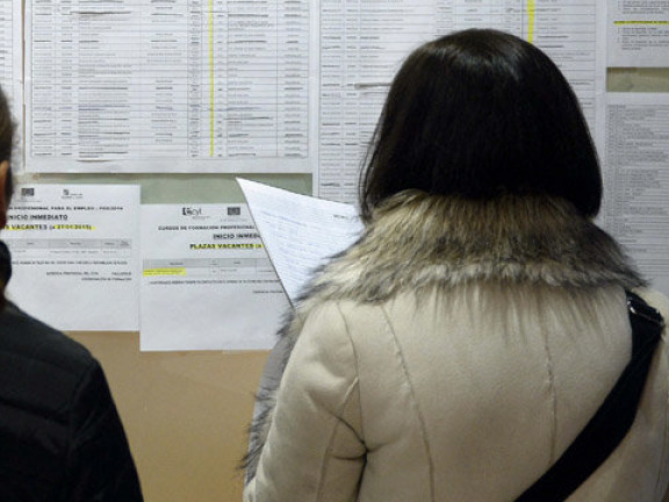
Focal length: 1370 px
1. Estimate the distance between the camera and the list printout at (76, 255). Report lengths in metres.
2.00 metres
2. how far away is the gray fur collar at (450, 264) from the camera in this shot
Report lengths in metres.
1.32 metres
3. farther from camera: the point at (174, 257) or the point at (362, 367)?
The point at (174, 257)
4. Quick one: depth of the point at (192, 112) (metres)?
2.00 metres
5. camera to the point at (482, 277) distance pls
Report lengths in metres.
1.31 metres
